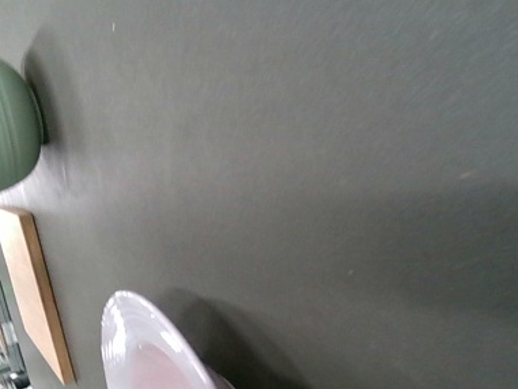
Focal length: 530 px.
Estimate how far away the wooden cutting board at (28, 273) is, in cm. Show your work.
Real span: about 23.1 cm
Edge pixels: (11, 208), (54, 372)
Span in pixels = sqrt((54 - 11)^2 + (372 - 208)^2) = 170 px
Depth = focal length * real span / span in pixels = 530 * 23.1 / 170 = 72.0 cm
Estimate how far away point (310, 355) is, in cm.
20.2
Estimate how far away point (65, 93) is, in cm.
38.7
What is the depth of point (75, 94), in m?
0.37
